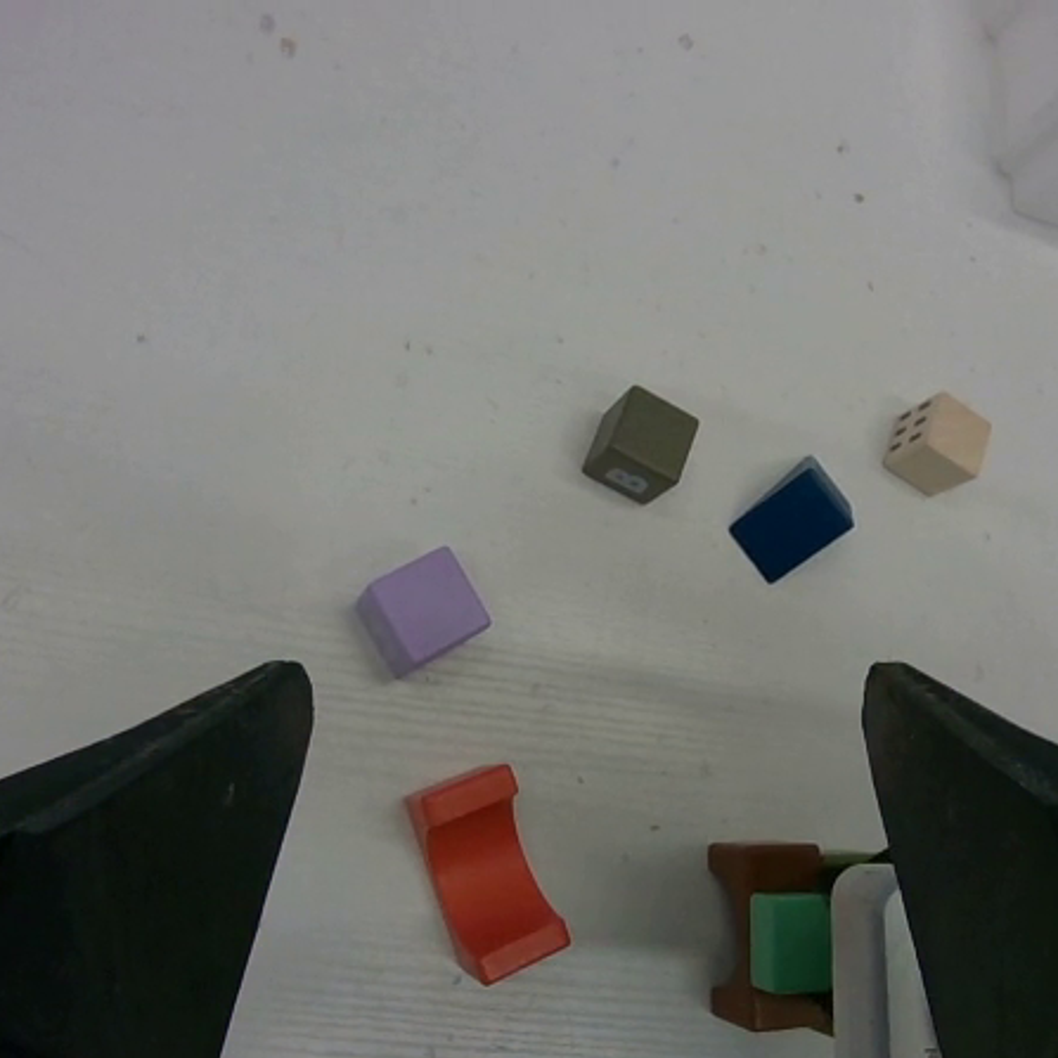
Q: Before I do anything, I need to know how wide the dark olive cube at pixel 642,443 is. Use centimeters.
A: 3.4 centimeters
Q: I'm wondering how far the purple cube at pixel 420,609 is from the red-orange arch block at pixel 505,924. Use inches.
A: 4.0 inches
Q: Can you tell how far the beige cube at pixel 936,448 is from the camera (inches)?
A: 15.2 inches
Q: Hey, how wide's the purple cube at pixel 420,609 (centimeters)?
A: 3.6 centimeters
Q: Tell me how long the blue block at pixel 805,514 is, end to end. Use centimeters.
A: 4.4 centimeters
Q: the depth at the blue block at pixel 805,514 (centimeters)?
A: 36.3 centimeters
